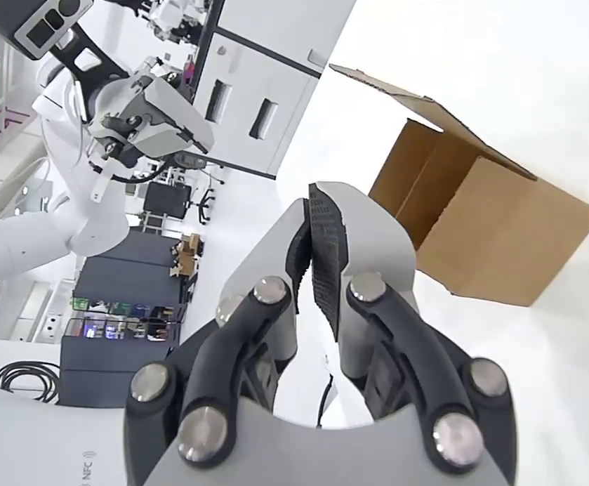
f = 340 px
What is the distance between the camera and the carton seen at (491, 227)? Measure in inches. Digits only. 6.7
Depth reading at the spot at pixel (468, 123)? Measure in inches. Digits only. 11.8
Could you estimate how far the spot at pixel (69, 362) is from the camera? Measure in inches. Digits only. 162.3
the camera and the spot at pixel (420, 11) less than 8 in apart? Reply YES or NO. NO
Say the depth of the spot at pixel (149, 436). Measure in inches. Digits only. 2.6
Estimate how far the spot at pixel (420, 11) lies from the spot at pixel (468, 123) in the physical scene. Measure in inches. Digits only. 8.4
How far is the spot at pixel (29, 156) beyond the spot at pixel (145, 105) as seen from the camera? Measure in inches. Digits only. 203.5
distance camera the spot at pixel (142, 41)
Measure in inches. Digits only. 214.7
